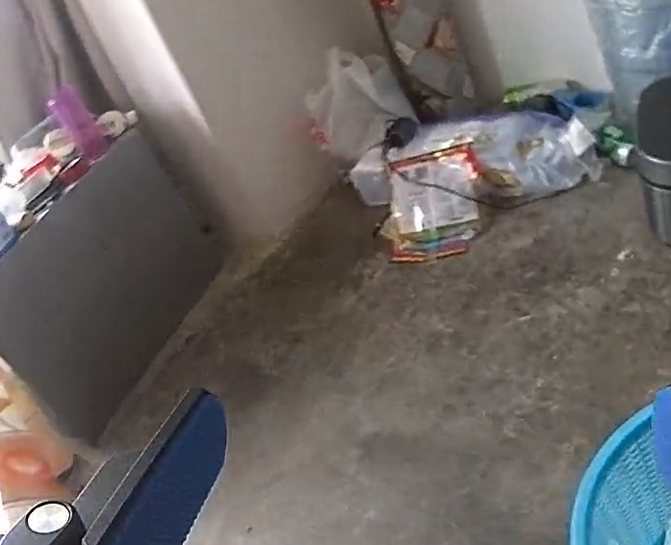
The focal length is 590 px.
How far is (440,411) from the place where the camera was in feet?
2.717

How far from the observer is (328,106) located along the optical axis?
1338 mm

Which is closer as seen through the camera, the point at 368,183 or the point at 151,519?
the point at 151,519

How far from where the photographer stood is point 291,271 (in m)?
1.298

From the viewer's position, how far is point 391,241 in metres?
1.203

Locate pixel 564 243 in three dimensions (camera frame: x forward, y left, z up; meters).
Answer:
(0.964, -0.393, 0.049)

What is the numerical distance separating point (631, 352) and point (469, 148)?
1.839ft

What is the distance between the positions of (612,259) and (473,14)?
0.778m

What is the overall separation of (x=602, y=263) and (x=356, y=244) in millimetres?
537

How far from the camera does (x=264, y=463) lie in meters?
0.907

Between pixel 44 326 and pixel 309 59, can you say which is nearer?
pixel 44 326

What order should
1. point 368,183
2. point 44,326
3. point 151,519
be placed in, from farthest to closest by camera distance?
1. point 368,183
2. point 44,326
3. point 151,519

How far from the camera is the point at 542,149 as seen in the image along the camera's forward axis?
3.514 feet

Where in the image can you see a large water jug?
(653, 2)

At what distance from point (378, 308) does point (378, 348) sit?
99 mm

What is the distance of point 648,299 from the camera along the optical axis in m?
0.786

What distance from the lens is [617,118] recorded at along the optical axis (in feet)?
3.498

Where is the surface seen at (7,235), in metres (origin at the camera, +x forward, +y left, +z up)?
(1.028, 0.647, 0.061)
